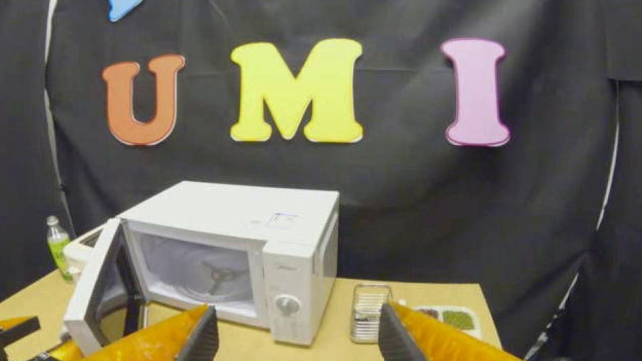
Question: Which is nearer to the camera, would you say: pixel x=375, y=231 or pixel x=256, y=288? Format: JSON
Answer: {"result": "pixel x=256, y=288"}

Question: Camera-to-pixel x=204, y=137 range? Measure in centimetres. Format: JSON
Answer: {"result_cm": 83.1}

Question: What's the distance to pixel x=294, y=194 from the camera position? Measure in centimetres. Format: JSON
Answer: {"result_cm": 72.5}

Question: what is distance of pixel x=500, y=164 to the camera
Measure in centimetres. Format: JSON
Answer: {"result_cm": 71.0}

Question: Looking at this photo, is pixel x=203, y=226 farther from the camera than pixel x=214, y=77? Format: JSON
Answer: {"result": false}

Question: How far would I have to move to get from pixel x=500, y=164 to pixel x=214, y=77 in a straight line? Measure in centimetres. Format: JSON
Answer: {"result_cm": 76.2}

